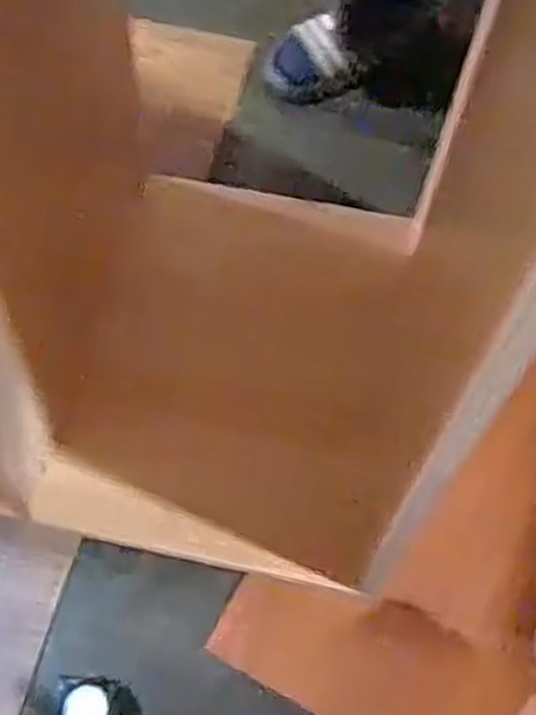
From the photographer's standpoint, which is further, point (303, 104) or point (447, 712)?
point (303, 104)

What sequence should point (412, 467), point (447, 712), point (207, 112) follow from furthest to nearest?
1. point (207, 112)
2. point (412, 467)
3. point (447, 712)

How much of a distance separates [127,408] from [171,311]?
11.4cm

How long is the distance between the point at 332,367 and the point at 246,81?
1.609 feet

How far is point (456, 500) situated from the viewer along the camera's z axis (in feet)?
2.73

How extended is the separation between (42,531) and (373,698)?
36.2 centimetres

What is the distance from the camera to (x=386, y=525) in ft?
2.81

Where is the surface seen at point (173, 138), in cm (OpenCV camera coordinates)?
(-13.0, -29.7, 119.8)

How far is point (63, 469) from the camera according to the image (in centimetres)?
88.0

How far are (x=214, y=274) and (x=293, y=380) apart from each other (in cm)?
14.2

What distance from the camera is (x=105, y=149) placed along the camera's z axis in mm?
883

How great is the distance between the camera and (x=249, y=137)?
48.06 inches

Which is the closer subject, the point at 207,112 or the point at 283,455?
the point at 283,455

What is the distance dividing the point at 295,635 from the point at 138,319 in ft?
1.20

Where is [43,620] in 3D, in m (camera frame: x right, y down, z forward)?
(-0.224, 0.263, 0.830)

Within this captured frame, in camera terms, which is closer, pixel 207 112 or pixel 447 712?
pixel 447 712

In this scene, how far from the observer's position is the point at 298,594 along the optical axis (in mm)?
853

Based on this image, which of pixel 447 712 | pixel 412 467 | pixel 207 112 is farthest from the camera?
pixel 207 112

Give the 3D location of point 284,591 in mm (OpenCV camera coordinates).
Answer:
(17, 235, 854)

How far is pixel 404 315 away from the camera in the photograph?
915 millimetres

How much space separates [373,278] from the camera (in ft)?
3.08

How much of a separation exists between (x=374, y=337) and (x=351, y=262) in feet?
0.29

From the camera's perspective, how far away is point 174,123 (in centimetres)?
119.5
